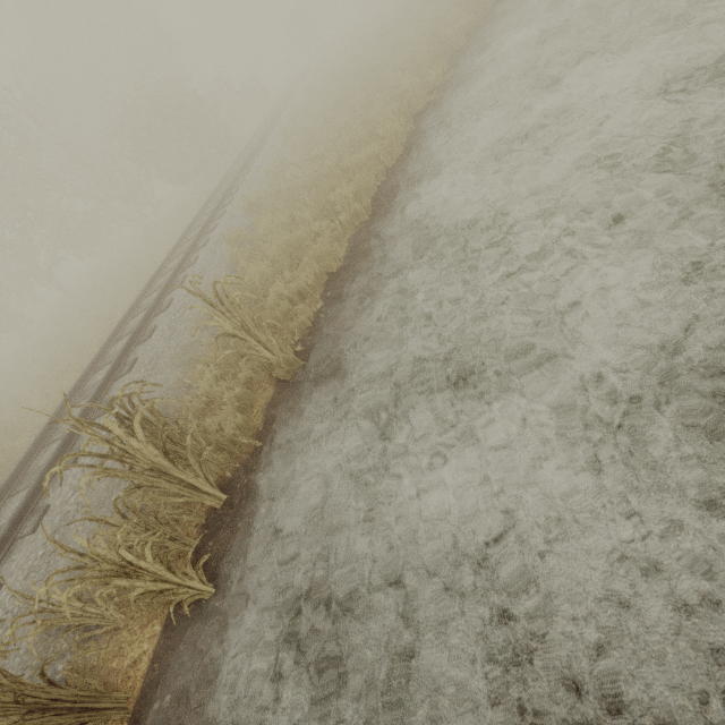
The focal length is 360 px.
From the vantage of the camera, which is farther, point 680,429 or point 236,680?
point 236,680

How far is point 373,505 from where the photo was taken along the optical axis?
331 centimetres

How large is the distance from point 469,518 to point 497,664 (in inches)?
34.5

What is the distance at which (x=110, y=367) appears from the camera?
715cm

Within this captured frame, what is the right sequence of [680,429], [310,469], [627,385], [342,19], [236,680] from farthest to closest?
[342,19] > [310,469] > [236,680] > [627,385] > [680,429]

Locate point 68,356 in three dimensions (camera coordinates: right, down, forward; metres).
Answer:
(-10.49, -0.22, 12.94)

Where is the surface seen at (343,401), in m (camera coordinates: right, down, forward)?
(-0.22, 0.47, 4.36)

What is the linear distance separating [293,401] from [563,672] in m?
3.66

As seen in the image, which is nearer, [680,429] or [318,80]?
[680,429]

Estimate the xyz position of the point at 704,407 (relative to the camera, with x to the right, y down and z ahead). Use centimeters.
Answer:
(231, 30, 246)

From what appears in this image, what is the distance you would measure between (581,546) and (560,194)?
4.14 meters

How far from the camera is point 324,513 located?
352 cm

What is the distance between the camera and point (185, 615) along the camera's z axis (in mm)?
3613

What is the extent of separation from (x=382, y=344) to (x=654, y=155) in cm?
374

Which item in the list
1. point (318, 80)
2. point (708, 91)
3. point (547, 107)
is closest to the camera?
point (708, 91)

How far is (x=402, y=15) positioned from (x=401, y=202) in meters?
22.8

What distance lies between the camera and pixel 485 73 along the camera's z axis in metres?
8.68

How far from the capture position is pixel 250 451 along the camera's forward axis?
461 cm

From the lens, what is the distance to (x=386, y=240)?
617 cm

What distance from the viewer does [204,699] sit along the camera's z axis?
3.02 m

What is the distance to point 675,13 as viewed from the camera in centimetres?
567

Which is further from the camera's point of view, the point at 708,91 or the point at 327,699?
the point at 708,91
